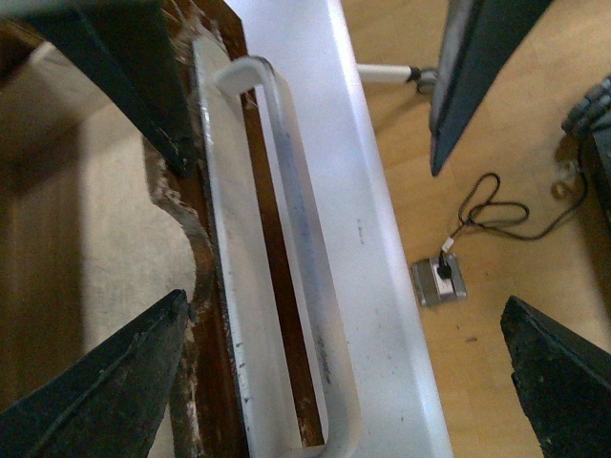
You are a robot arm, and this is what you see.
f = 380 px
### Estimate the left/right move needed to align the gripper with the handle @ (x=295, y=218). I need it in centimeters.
1.4 centimeters left.

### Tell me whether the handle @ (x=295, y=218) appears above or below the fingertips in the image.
Above.

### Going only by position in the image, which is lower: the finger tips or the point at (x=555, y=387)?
The point at (x=555, y=387).

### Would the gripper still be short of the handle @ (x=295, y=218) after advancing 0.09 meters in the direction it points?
Nope.

